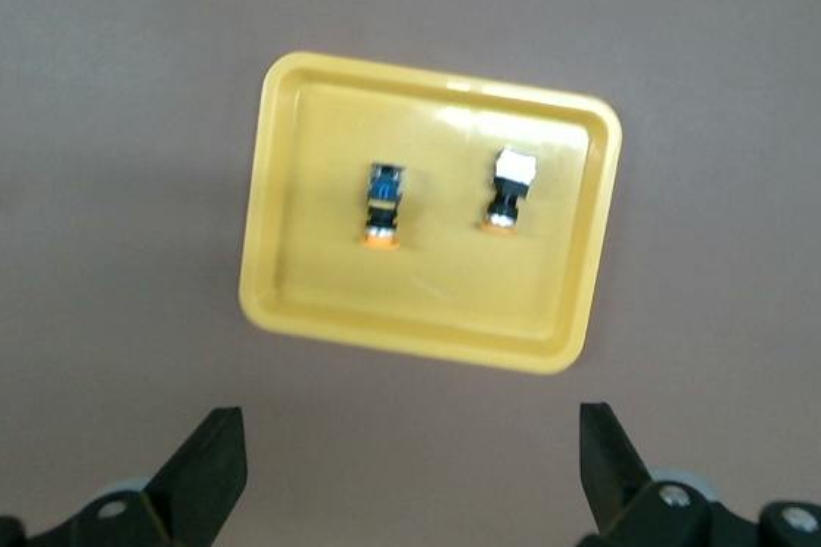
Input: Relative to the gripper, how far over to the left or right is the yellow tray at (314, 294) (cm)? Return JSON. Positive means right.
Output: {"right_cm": -12.1}
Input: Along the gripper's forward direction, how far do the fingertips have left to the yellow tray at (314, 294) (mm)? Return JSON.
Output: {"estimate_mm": 401}
